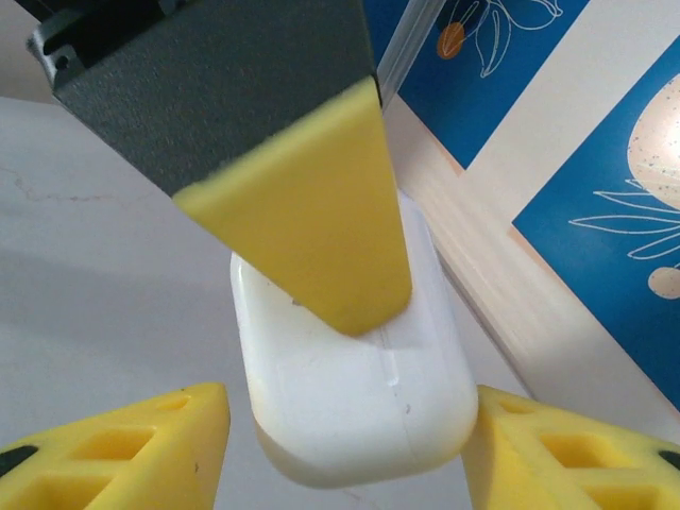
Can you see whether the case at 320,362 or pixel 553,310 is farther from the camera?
Pixel 553,310
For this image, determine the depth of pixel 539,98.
57.8 centimeters
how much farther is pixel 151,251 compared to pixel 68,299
8.1 centimeters
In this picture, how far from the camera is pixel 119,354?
37.6 centimeters
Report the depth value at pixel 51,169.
49.6 centimeters
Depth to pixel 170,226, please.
50.9 centimeters
